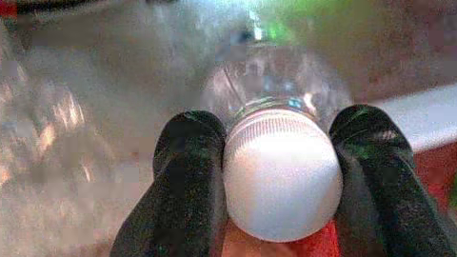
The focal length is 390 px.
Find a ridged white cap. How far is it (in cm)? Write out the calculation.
Location: (282, 171)
Edges: (283, 109), (283, 241)
Size in pixels = 241 - 109 = 132 px
Real size ≈ 3.0 cm
Distance from the camera = focal length · real size / size in pixels = 390 · 3.0 / 132 = 8.9 cm
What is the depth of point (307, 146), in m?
0.084
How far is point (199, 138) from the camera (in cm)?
8.5
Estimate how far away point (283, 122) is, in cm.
8.8
